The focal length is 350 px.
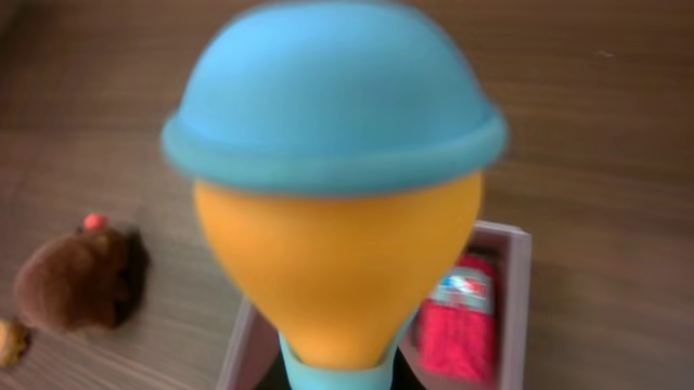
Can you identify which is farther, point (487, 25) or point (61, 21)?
point (61, 21)

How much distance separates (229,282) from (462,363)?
0.25 m

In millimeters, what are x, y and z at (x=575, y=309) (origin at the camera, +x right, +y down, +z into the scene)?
(198, 99, 299)

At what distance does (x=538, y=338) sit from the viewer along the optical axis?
297 mm

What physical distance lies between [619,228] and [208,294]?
407mm

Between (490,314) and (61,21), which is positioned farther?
(61,21)

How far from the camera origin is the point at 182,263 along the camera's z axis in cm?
40.0

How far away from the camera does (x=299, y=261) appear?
6.0cm

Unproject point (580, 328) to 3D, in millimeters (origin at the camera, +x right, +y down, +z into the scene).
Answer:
(199, 114, 293)

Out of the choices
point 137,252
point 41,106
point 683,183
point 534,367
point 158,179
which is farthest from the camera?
point 41,106

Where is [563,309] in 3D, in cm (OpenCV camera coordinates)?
(18.9, 10.0, 30.0)

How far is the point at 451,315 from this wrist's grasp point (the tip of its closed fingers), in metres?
0.19

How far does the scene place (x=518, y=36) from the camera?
40.4cm

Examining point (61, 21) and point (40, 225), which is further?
point (61, 21)

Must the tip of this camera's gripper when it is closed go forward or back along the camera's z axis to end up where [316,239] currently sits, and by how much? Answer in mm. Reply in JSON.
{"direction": "back", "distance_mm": 36}

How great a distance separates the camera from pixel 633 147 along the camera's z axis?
1.093ft

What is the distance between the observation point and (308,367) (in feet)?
0.20

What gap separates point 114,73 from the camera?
1.785 ft

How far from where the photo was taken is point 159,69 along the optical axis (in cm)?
52.4

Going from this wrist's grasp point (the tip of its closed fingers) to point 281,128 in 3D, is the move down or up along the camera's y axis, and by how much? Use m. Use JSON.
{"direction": "up", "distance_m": 0.046}

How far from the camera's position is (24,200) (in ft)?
1.61

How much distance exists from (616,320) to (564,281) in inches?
1.83

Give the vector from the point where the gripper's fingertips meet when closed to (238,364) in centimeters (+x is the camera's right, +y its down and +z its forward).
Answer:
(-7.8, 9.2, 16.5)

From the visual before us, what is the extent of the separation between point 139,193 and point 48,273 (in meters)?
0.14

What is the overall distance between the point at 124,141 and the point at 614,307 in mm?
593

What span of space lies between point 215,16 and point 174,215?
1.044ft

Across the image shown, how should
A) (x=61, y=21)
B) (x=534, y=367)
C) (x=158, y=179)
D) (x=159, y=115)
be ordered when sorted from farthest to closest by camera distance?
(x=61, y=21), (x=159, y=115), (x=158, y=179), (x=534, y=367)
